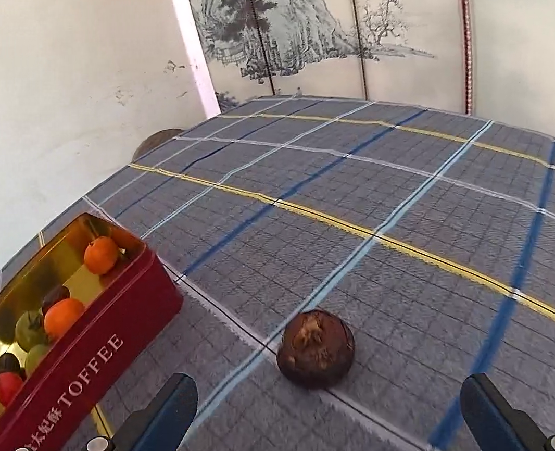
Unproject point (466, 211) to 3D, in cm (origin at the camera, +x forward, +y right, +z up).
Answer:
(22.1, 14.6, 1.6)

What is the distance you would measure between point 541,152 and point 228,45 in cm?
152.9

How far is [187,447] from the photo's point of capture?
0.419 ft

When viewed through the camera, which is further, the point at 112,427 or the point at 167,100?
the point at 167,100

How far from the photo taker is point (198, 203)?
33.7 cm

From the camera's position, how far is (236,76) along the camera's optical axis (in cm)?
154.9

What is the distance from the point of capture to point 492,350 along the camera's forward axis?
4.92 inches

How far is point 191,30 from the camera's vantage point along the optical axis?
153.6 centimetres

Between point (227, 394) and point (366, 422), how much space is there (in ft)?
0.240

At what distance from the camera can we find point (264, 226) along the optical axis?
265 mm

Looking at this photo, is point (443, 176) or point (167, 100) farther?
point (167, 100)

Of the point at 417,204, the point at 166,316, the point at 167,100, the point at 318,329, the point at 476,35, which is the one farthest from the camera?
the point at 167,100

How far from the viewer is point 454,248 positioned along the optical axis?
0.191 meters

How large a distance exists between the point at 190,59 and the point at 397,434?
198.8 centimetres

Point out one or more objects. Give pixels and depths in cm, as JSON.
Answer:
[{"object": "tin", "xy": [86, 373], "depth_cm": 15.6}, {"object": "blue-grey plaid tablecloth", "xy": [487, 222], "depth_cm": 20.3}]

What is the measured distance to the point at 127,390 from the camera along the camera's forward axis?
165mm

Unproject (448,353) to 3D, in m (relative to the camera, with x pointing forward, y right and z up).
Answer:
(0.133, 0.084, -0.062)

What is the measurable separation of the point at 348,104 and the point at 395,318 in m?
0.458
